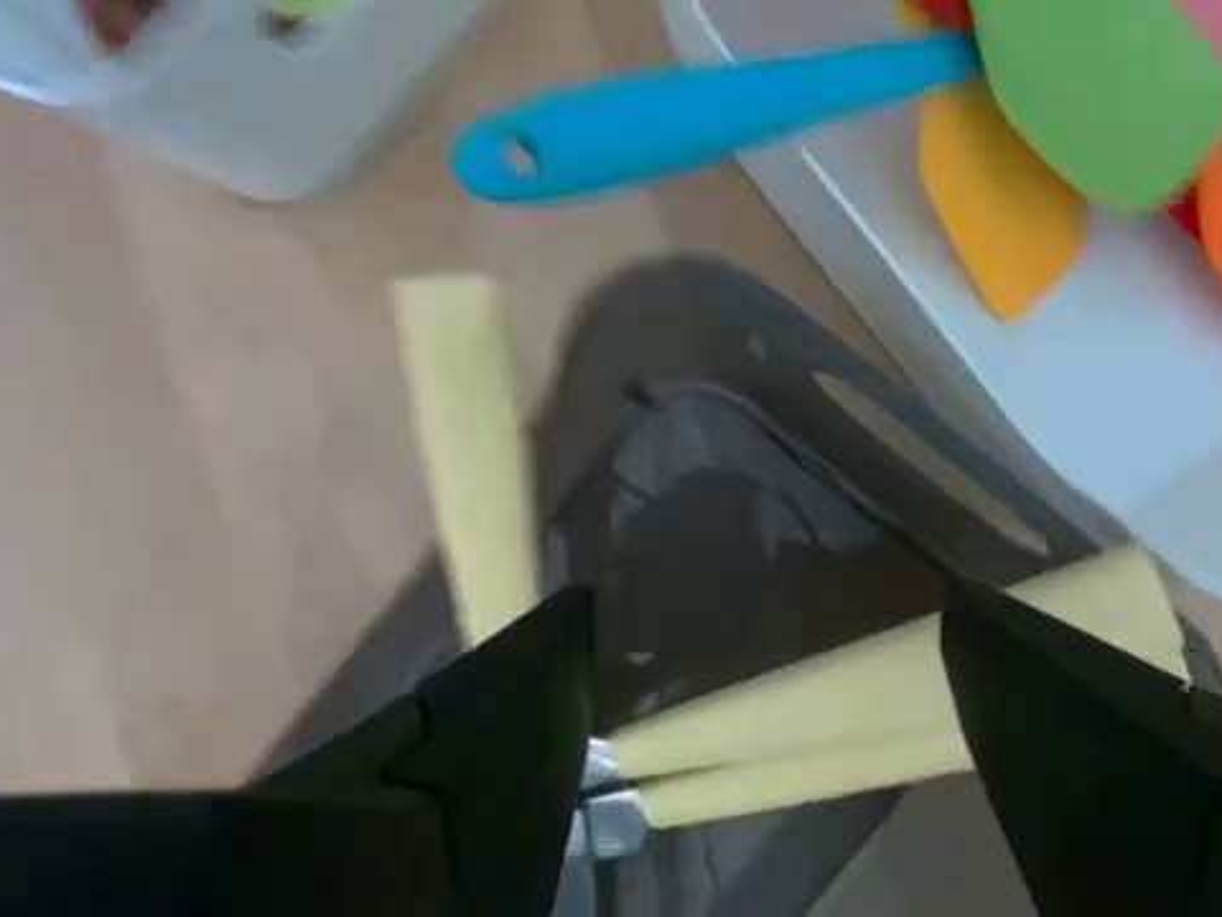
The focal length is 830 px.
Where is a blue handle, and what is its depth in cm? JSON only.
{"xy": [681, 115], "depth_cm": 14.3}
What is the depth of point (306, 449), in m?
0.23
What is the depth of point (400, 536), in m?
0.22
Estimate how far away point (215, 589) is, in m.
0.23
